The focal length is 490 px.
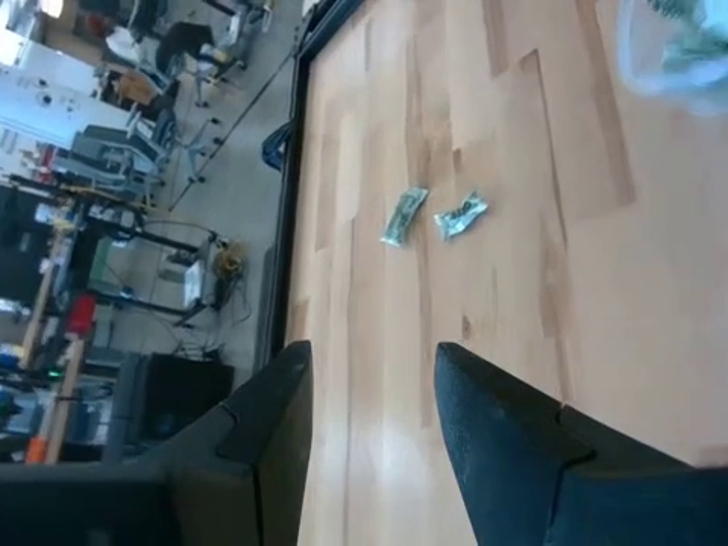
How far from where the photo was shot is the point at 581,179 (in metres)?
0.32

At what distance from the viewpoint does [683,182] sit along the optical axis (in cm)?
26.7

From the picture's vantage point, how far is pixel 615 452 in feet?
0.21

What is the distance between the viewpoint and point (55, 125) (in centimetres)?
375.6

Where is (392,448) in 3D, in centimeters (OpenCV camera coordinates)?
(2.2, 13.8, 38.7)

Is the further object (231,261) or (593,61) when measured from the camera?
(231,261)

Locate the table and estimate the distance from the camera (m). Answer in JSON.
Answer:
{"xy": [554, 305], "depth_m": 0.308}

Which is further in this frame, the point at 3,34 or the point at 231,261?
the point at 3,34

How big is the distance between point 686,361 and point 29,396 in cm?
326.0

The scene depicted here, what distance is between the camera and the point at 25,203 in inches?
113.35

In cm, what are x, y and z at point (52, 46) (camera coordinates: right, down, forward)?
(-264.3, -192.5, 397.4)

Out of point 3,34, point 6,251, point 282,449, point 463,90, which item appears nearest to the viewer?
point 282,449

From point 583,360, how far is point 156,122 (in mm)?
4467

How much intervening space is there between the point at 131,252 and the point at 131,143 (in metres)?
1.03

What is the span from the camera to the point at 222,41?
4.20 metres

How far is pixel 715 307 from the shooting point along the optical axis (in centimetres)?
24.0

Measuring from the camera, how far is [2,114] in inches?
140.15
